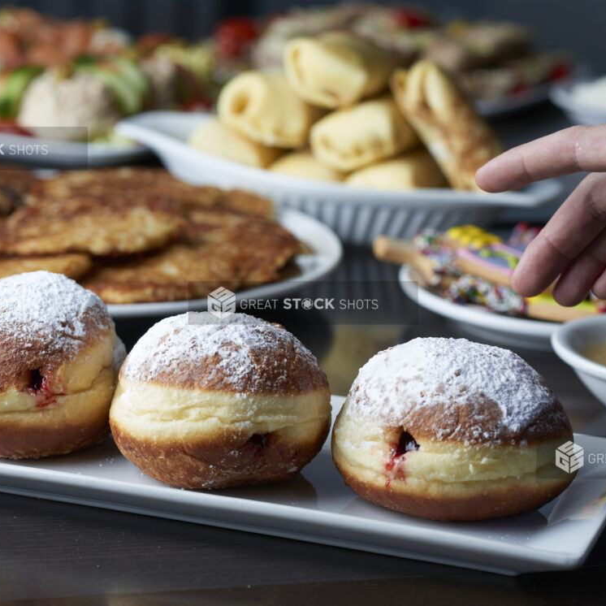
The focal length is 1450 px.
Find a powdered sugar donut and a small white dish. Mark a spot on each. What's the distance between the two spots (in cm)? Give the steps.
Powdered sugar donut: pixel (451, 432), depth ≈ 52.2 cm
Small white dish: pixel (326, 196), depth ≈ 83.1 cm
Gap across the image ≈ 11.6 cm
Depth gap = 83.1 − 52.2 = 30.9 cm
Total distance = √(gap across the image² + depth gap²) = √(11.6² + 30.9²) = 33.0 cm
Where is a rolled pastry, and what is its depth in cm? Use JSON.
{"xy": [444, 122], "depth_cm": 85.6}
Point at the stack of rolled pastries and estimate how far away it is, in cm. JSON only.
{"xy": [350, 119], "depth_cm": 86.1}
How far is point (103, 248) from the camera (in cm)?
70.9
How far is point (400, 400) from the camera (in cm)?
52.9
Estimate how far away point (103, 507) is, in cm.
54.7
